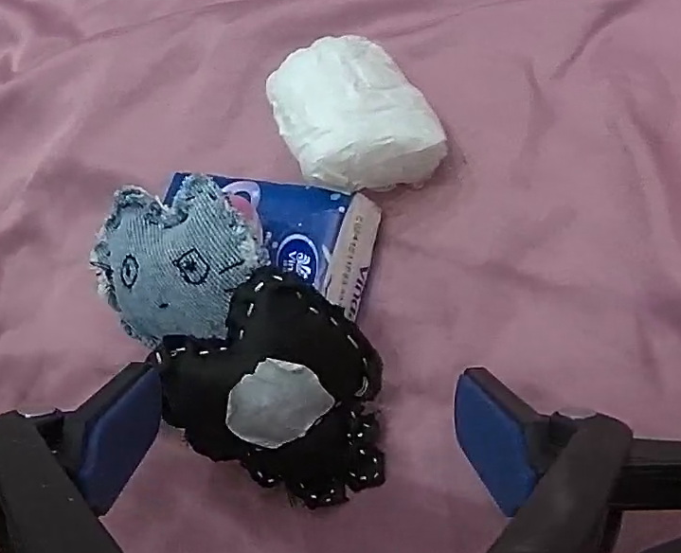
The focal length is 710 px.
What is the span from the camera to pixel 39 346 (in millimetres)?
265

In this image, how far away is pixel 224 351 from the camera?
171mm

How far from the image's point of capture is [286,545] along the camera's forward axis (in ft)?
0.65

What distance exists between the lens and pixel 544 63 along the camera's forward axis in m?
0.20

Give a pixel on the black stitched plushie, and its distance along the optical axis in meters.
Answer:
(286, 390), 0.171 meters

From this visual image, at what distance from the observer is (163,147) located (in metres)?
0.26

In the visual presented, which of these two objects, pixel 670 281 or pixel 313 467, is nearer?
pixel 670 281

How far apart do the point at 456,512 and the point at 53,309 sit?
6.94 inches

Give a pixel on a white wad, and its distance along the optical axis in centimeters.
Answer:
[356, 125], 18.7 centimeters

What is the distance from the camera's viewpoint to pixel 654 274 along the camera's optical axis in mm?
170

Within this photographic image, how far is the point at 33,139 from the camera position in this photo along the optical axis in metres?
0.30

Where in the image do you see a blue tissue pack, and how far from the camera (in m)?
(315, 239), 0.196 m

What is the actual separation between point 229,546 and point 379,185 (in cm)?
11.9

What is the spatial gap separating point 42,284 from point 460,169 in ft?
0.58

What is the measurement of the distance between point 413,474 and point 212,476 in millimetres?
66

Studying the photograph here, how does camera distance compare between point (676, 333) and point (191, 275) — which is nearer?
point (676, 333)

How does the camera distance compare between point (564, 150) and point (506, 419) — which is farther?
point (564, 150)

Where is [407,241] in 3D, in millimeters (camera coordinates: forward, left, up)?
(207, -20, 10)

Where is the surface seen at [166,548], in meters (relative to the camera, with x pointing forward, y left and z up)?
(0.215, 0.056, -0.090)

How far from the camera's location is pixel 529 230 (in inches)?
7.54
